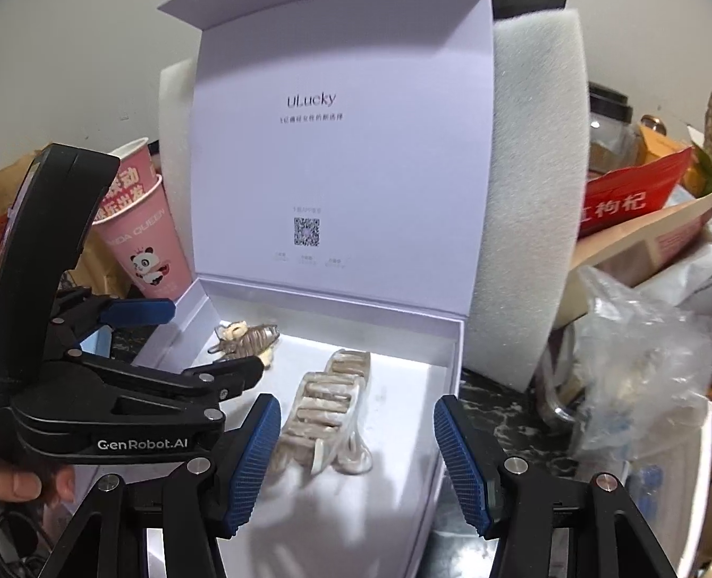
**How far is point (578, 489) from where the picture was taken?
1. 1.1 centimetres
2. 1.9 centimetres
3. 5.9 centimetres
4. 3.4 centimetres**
3

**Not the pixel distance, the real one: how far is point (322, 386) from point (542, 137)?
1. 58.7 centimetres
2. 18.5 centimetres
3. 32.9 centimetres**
2

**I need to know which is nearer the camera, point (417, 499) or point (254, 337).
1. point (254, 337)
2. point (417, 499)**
2

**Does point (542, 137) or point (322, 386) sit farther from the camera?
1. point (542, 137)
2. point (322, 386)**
2

